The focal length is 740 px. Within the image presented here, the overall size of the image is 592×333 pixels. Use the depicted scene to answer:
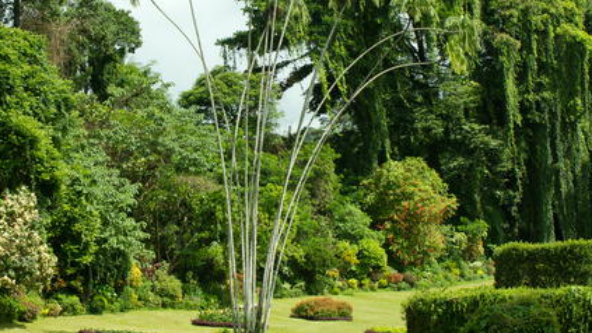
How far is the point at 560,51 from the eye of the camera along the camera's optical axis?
44.3 metres

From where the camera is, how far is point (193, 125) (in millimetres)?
35194

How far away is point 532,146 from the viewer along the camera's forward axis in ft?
146

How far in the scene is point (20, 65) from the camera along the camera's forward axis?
87.1ft

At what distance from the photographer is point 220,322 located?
1018 inches

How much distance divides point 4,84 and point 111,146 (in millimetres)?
6349

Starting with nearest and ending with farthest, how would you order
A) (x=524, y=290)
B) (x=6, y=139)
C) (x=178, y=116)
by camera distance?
(x=524, y=290) → (x=6, y=139) → (x=178, y=116)

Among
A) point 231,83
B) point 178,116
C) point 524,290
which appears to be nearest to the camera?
point 524,290

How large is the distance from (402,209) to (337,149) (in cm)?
890

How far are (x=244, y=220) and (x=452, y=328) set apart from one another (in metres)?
6.50

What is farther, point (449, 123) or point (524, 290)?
point (449, 123)

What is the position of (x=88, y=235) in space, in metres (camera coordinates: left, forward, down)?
(7.42, 26.82, 2.48)

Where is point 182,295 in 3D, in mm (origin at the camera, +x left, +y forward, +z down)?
(4731, 31232, 5411)

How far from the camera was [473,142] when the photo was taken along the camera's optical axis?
42.7 metres

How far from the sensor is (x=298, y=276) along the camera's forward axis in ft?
114

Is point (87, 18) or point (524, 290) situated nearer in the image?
point (524, 290)

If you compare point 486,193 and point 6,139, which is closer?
point 6,139

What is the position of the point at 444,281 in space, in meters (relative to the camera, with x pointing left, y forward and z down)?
(-7.36, 36.80, 5.72)

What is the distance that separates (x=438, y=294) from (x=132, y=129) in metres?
18.2

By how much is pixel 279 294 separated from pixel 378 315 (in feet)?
17.0

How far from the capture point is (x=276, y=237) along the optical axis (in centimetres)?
2003

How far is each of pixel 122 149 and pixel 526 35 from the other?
25280 millimetres

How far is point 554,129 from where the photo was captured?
144 ft
